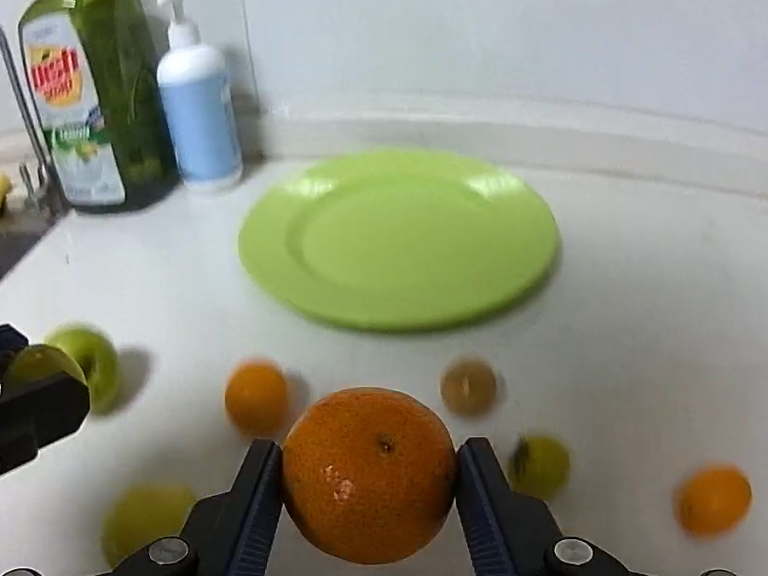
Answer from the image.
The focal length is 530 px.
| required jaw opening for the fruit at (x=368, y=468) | 3.7cm |
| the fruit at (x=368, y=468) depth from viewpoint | 10.4cm |
